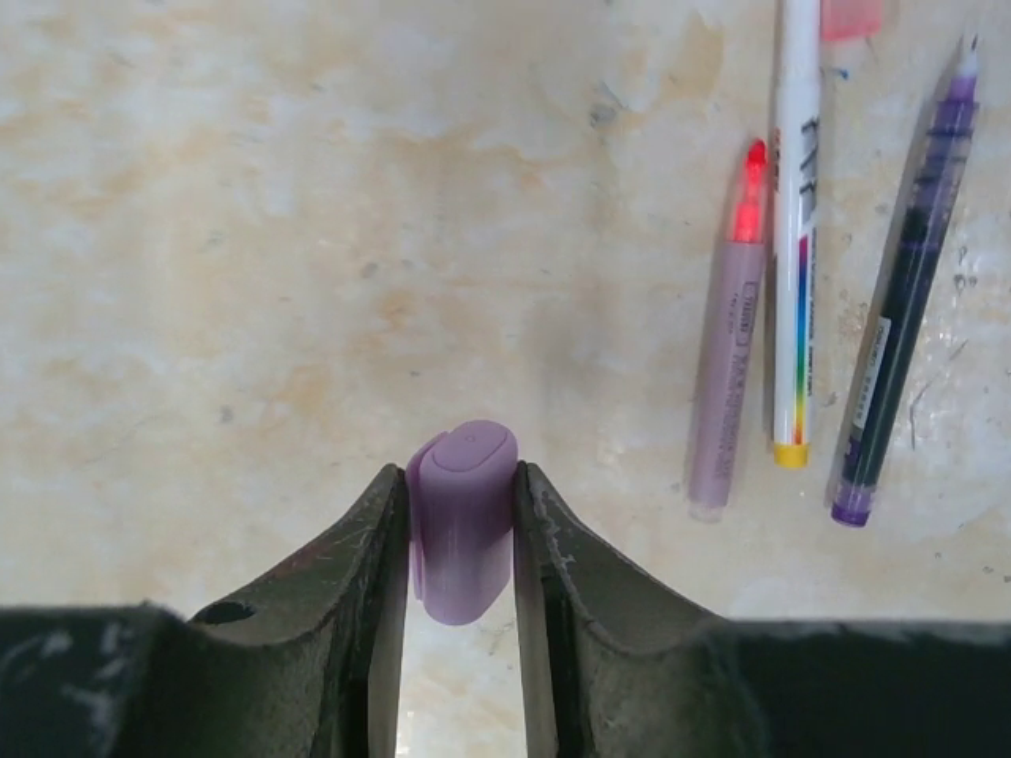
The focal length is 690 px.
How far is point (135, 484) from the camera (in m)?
0.28
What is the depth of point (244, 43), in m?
0.21
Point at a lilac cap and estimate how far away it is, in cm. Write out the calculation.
Pixel: (460, 529)
Edge pixels: (462, 424), (462, 624)
Size in pixels = 624 - 424 = 200 px
True size ≈ 4.2 cm
Depth = focal length × true size / size in pixels = 690 × 4.2 / 200 = 14.5 cm
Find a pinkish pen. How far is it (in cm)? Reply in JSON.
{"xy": [729, 371], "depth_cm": 18.6}
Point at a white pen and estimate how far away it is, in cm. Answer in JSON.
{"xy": [796, 237], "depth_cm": 17.2}
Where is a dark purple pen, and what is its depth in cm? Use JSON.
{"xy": [902, 316], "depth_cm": 17.0}
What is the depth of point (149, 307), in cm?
25.4
